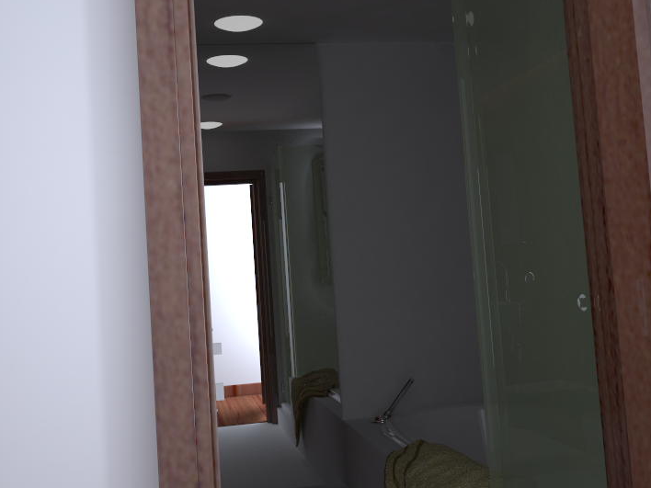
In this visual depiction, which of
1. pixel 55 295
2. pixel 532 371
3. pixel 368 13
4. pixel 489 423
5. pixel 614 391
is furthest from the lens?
pixel 368 13

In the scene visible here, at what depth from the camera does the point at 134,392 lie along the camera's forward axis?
1.26 meters

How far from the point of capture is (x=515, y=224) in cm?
208

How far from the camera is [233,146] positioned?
155 inches

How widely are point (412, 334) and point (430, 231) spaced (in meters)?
0.53

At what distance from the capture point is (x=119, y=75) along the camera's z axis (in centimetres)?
128

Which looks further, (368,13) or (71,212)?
(368,13)

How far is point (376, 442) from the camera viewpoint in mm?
3475

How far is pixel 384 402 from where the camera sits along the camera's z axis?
4.06 metres

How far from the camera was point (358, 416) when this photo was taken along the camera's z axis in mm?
4035

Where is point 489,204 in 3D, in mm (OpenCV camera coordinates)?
(448, -108, 2228)

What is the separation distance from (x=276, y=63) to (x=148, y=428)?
117 inches

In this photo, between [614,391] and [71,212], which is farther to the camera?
[614,391]

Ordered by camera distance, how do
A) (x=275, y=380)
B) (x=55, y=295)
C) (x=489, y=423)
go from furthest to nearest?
(x=275, y=380) > (x=489, y=423) > (x=55, y=295)

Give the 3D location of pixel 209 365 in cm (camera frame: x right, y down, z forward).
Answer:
(-18, 19, 127)

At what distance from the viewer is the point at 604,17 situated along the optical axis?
53.4 inches

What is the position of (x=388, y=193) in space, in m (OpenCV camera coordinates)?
(0.32, -0.26, 4.11)

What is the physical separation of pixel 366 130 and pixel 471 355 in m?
1.26

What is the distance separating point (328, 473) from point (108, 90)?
303cm

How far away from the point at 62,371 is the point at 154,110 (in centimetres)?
42

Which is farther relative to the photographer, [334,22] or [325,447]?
[325,447]

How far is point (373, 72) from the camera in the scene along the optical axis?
4120mm

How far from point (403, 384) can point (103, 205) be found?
9.87ft
